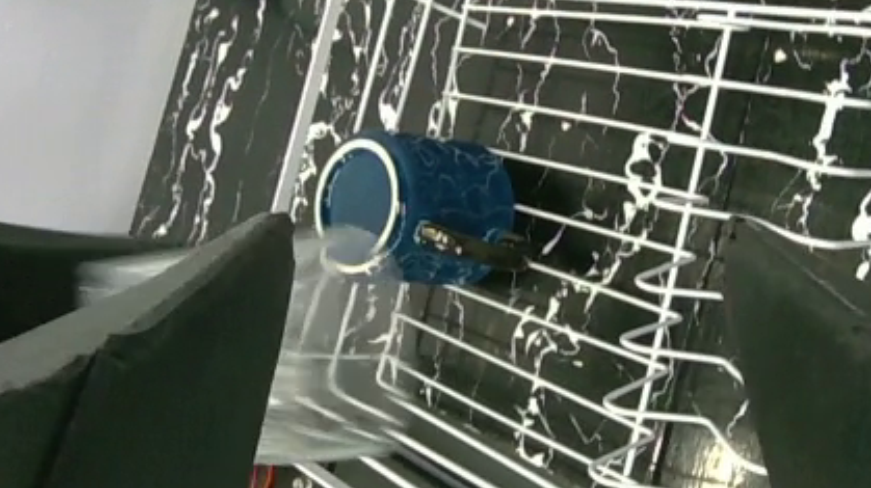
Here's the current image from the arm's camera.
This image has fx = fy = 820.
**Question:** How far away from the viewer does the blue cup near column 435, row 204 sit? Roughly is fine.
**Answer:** 44 centimetres

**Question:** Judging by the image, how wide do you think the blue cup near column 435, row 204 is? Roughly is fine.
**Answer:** 8 centimetres

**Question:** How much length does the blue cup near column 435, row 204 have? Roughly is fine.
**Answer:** 12 centimetres

